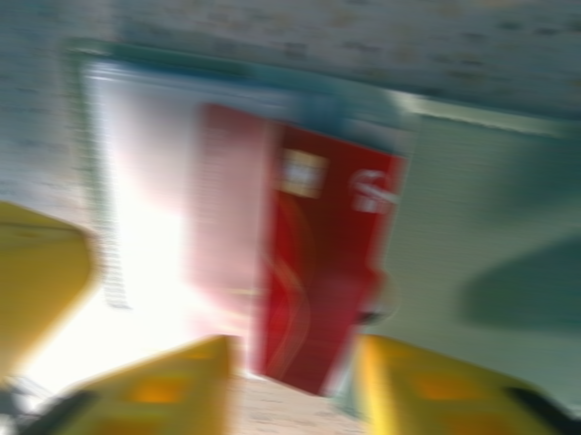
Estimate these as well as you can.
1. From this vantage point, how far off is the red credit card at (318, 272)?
9.6 centimetres
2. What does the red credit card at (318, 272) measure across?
3.0 centimetres
